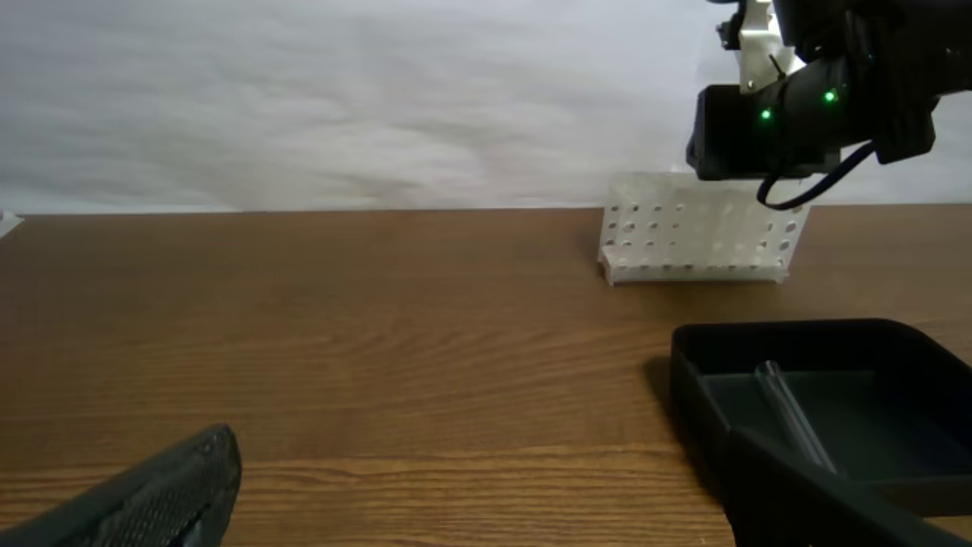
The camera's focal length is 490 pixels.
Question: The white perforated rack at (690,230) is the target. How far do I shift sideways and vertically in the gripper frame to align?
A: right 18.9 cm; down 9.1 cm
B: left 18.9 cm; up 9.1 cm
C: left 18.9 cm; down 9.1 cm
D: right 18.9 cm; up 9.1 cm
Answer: A

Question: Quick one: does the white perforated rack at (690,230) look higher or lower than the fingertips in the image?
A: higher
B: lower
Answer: A

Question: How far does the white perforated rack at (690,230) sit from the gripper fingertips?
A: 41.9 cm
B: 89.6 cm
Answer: A

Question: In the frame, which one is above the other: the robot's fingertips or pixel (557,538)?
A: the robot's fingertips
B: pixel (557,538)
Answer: A

